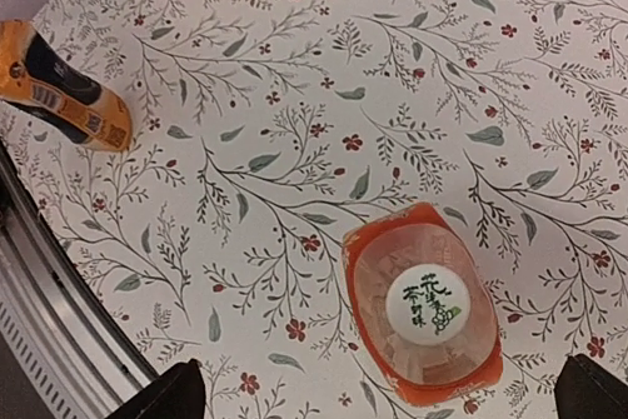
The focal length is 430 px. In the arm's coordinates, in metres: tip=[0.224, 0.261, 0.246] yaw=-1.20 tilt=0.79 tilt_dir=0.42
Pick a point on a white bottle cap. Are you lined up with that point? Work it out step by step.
White bottle cap: at (445, 310)
Going straight down, the gripper lands at: (396, 341)
Offset right in the image ≈ 0.023 m
Offset up in the image ≈ 0.020 m
Image right, in the arm's axes = (cos(yaw), sin(yaw)) = (cos(-1.20), sin(-1.20)) = (0.362, -0.932)
Image up, in the arm's axes = (-sin(yaw), cos(yaw)) = (0.932, 0.362)
Move = offset right × image right + offset up × image up = 0.023 × (0.362, -0.932) + 0.020 × (0.932, 0.362) = (0.027, -0.014) m
New position = tip + move = (0.224, 0.261) + (0.027, -0.014) = (0.251, 0.247) m
Length of the move = √(0.027² + (-0.014)²) = 0.030 m
Lined up (within 0.02 m)? 0.030 ≥ 0.02, so no
